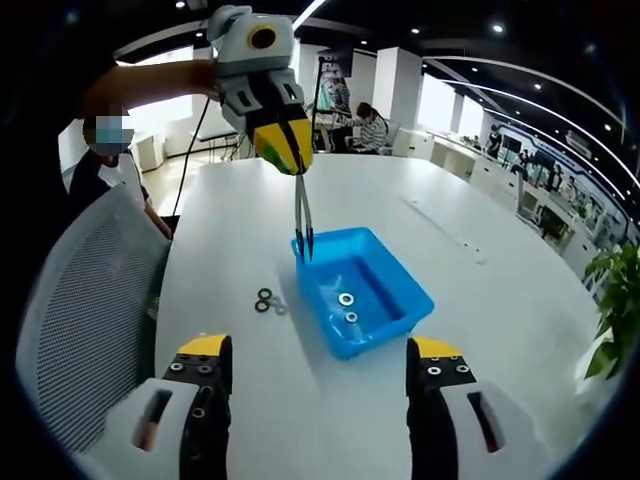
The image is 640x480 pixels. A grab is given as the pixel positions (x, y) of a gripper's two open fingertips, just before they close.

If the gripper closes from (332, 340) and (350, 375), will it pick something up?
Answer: No

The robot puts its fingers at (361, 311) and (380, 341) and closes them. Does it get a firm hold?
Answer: No

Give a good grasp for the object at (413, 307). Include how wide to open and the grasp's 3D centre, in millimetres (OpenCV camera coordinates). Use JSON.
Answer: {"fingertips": [[311, 322], [334, 317]], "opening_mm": 27, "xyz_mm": [2, 84, 225]}

